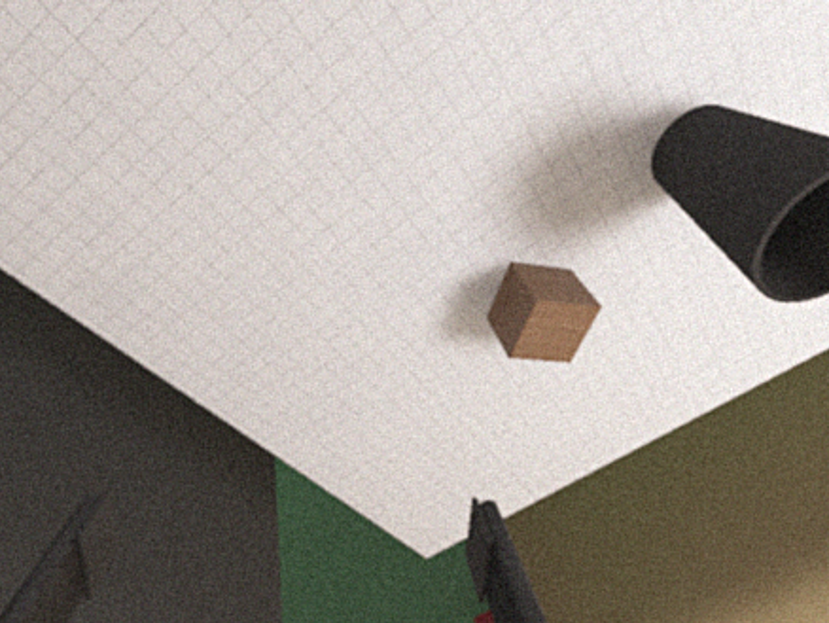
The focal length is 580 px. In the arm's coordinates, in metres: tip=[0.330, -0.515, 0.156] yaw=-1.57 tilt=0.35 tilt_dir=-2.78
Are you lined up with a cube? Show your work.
Cube: at (542, 313)
Going straight down, the gripper lands at: (273, 222)
Offset right in the image ~ 0.143 m
Offset up in the image ~ -0.038 m
Image right, in the arm's axes = (cos(yaw), sin(yaw)) = (cos(-1.57), sin(-1.57)) = (0.001, -1.000)
Image up, in the arm's axes = (-sin(yaw), cos(yaw)) = (1.000, 0.001)
Move = offset right * image right + offset up * image up = 0.143 * (0.001, -1.000) + (-0.038) * (1.000, 0.001) = (-0.038, -0.143) m
Target = tip + move = (0.330, -0.515) + (-0.038, -0.143) = (0.292, -0.658) m
Distance to move = sqrt((-0.038)**2 + (-0.143)**2) = 0.148 m
Lined up (within 0.02 m)? 0.148 >= 0.02, so no
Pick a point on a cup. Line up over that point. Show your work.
Cup: at (771, 173)
Going straight down, the gripper lands at: (273, 222)
Offset right in the image ~ 0.202 m
Offset up in the image ~ 0.057 m
Image right, in the arm's axes = (cos(yaw), sin(yaw)) = (cos(-1.57), sin(-1.57)) = (0.001, -1.000)
Image up, in the arm's axes = (-sin(yaw), cos(yaw)) = (1.000, 0.001)
Move = offset right * image right + offset up * image up = 0.202 * (0.001, -1.000) + 0.057 * (1.000, 0.001) = (0.057, -0.202) m
Target = tip + move = (0.330, -0.515) + (0.057, -0.202) = (0.387, -0.717) m
Distance to move = sqrt(0.057**2 + (-0.202)**2) = 0.210 m
Lined up before the move (within 0.02 m)? 0.210 >= 0.02, so no
